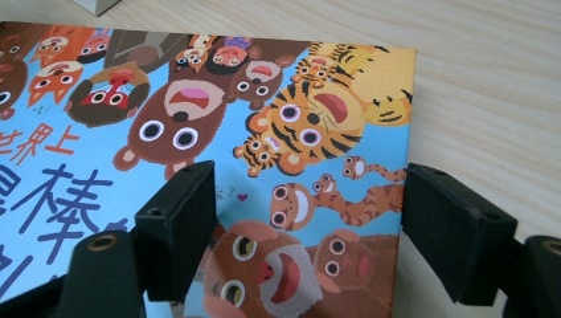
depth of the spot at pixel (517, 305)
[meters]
That's 0.058 m.
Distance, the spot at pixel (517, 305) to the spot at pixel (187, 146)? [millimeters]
Straight line: 107 mm.
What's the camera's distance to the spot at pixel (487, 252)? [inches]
The spot at pixel (487, 252) sits about 2.4 in away.
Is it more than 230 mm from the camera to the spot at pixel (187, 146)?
No.
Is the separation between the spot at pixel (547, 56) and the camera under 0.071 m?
No.
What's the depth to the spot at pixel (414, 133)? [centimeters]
14.2 cm or so.
